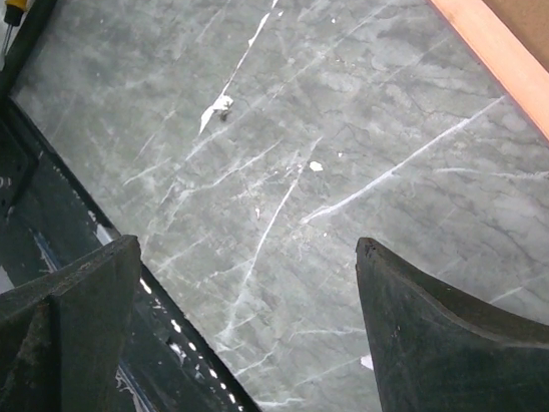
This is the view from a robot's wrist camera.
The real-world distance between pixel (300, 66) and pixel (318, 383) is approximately 7.0 inches.
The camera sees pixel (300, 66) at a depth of 9.9 inches.
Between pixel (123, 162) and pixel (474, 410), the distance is 12.0 inches.
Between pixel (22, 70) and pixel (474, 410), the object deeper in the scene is pixel (22, 70).
